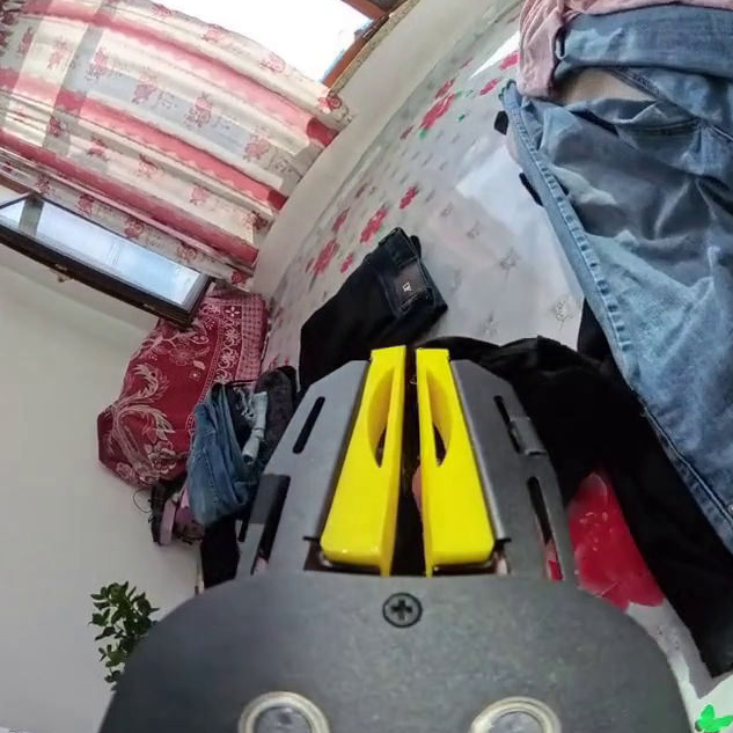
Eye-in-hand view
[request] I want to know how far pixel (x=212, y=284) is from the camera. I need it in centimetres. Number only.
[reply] 182.6
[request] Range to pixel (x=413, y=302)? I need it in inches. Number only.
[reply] 21.4
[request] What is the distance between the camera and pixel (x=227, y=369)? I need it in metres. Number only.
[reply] 1.513
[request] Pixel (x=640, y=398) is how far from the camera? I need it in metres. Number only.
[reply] 0.215
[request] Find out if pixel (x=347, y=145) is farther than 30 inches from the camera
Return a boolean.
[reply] true
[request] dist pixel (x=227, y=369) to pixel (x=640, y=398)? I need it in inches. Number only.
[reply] 62.5
